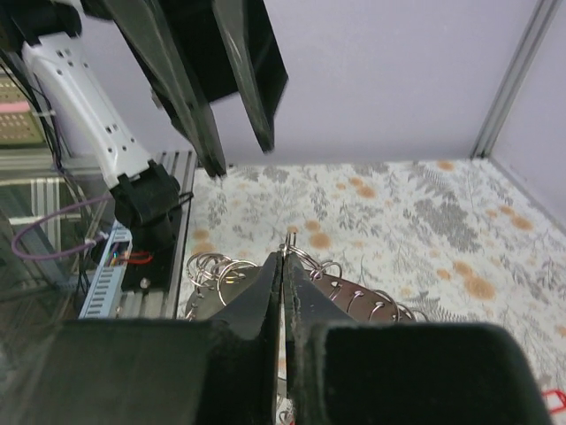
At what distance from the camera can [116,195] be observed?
480 mm

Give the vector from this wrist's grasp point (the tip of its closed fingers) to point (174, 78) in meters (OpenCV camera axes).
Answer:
(-0.046, -0.077, -0.004)

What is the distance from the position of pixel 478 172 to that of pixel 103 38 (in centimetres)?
84.1

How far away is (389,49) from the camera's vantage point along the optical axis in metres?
0.716

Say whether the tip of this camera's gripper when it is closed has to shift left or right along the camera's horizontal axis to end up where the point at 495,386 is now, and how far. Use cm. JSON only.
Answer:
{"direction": "right", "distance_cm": 1.9}

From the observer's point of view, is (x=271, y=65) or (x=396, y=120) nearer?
(x=271, y=65)

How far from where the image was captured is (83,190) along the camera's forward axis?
28.05 inches

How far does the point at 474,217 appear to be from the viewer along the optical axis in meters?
0.679

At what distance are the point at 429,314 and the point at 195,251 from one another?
1.252 feet

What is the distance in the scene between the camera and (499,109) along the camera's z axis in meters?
0.815

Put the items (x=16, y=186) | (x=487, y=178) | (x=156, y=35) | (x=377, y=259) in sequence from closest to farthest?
(x=156, y=35) → (x=377, y=259) → (x=16, y=186) → (x=487, y=178)

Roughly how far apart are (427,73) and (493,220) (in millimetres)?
347

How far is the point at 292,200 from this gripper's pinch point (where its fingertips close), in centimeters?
55.0

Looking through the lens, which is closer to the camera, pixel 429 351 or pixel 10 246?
pixel 429 351

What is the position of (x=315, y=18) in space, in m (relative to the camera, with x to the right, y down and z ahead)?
(0.056, -0.382, 0.663)

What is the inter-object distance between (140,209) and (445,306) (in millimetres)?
466

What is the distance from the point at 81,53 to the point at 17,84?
33.4 centimetres

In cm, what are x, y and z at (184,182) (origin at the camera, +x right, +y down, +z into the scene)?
(-21.3, -7.0, 72.6)

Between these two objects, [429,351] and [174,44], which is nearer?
[429,351]

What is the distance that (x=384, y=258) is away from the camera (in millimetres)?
586

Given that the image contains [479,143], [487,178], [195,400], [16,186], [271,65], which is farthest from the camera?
[479,143]

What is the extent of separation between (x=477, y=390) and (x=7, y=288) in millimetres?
1137

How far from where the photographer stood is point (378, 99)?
788 millimetres

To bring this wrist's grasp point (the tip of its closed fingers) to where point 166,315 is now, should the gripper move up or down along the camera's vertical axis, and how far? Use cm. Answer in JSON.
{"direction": "down", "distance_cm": 12.2}

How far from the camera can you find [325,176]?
0.764m

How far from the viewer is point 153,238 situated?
54.8 centimetres

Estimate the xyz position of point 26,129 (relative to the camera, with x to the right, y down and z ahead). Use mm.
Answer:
(-608, -202, 799)
